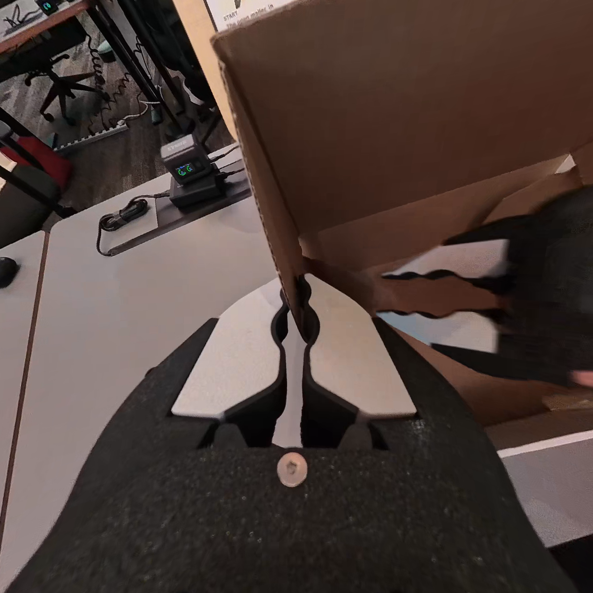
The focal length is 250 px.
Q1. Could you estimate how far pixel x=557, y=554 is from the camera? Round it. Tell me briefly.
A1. Around 23 cm.

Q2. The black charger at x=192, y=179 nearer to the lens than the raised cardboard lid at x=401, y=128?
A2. No

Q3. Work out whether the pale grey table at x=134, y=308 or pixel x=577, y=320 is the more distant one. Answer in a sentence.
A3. The pale grey table at x=134, y=308 is farther.

